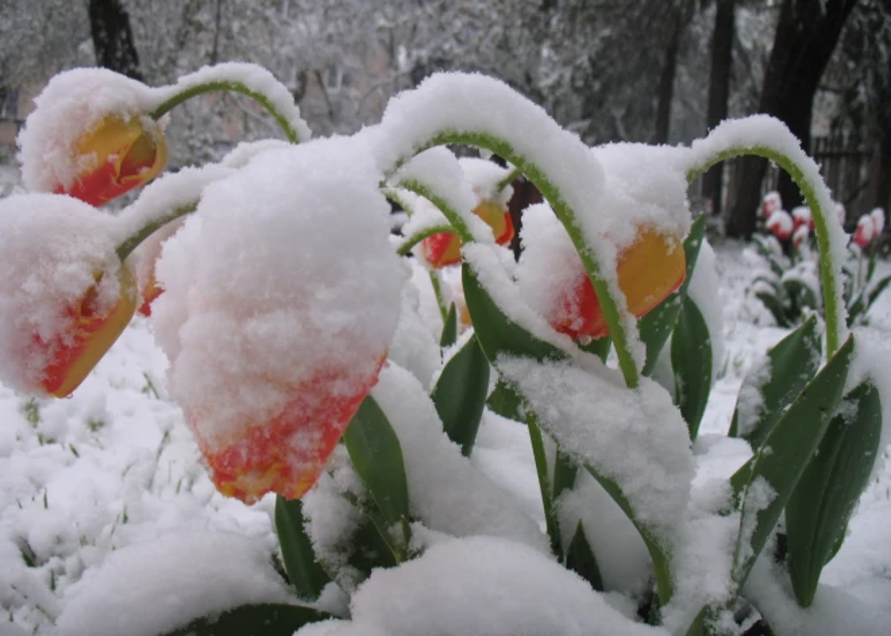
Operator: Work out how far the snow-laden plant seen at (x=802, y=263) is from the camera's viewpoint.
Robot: 61.4 inches
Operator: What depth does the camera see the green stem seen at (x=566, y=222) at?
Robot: 10.9 inches
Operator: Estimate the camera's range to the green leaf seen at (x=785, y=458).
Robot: 12.2 inches
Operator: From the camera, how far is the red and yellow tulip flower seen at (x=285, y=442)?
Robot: 8.7 inches
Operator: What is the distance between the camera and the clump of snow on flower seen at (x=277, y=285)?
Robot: 8.6 inches
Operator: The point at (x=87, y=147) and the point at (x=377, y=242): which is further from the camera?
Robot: The point at (x=87, y=147)
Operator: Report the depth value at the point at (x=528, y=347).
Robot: 12.1 inches
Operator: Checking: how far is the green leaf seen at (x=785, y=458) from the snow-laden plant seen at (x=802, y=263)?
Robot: 52.5 inches
